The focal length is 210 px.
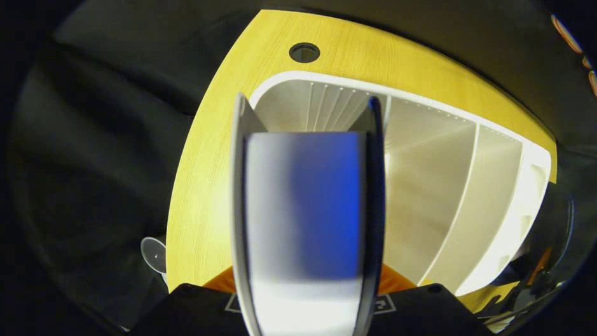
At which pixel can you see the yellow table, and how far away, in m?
[202,183], 0.308 m

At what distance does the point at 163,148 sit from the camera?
56.5cm

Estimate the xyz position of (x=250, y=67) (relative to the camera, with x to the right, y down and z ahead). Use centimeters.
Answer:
(-9.0, -20.7, 32.2)

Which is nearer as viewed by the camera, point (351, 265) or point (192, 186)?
point (351, 265)

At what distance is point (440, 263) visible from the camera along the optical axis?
0.207m

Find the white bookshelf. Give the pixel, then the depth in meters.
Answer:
(451, 183), 0.142 meters

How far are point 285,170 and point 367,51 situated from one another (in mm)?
376

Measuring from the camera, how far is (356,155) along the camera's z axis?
77mm

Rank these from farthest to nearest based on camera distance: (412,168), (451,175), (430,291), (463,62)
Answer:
1. (463,62)
2. (412,168)
3. (451,175)
4. (430,291)

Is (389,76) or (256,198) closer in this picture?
(256,198)

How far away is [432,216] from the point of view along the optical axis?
16.0 centimetres

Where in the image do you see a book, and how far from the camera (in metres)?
(304, 209), 0.075 metres

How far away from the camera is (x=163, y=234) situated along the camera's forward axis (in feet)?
2.757

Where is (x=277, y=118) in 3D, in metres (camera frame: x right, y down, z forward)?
(-0.019, -0.048, 0.171)

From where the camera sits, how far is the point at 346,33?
32.0 centimetres

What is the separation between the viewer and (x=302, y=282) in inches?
2.81

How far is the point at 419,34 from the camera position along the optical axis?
0.267m

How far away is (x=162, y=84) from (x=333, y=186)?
59.0cm

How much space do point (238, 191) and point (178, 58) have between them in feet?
1.633

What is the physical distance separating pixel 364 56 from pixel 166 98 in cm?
55.6
